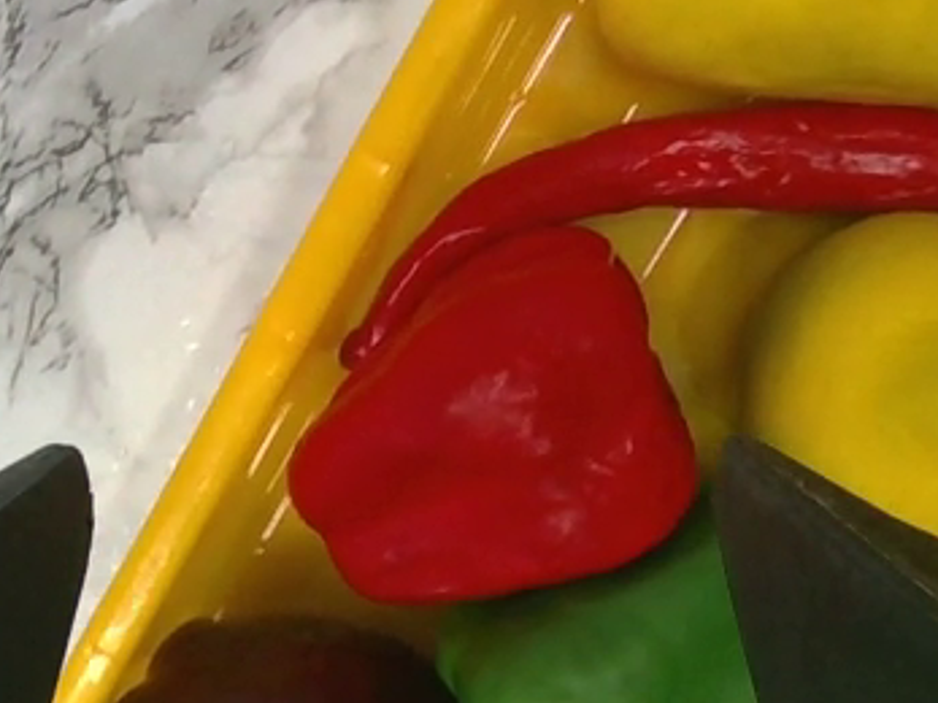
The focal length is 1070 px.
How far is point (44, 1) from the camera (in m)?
0.27
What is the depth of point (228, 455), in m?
0.22
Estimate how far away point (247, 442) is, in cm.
22.3
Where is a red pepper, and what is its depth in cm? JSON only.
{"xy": [504, 452], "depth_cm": 21.3}
